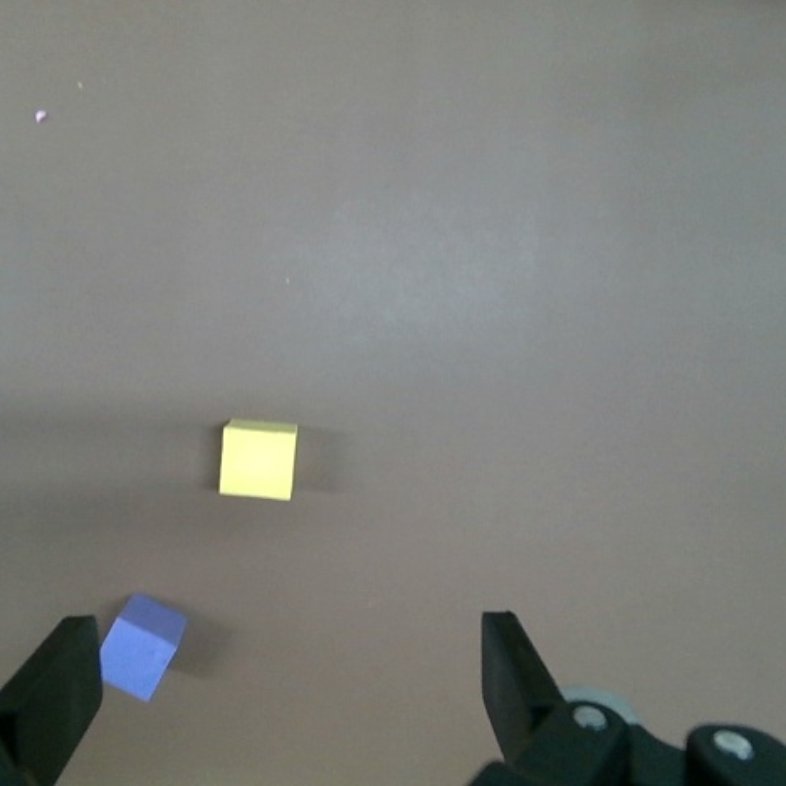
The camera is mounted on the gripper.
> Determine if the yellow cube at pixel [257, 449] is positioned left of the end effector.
yes
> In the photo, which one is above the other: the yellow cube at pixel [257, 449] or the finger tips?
the yellow cube at pixel [257, 449]
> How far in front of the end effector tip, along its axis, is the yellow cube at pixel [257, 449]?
roughly 40.3 cm
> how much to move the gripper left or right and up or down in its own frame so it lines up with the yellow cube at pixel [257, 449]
left 5.3 cm; down 4.3 cm
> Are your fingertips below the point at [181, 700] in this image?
no
